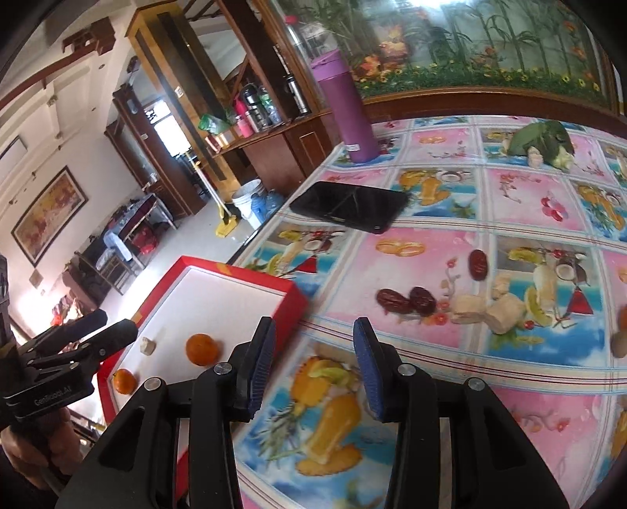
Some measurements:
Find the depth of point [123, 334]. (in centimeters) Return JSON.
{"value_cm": 12.7}
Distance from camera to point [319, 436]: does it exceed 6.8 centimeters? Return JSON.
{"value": true}
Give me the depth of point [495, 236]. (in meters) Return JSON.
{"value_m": 0.189}
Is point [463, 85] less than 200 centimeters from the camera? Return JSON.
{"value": true}
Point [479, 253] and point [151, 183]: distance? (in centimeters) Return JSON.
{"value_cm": 459.9}
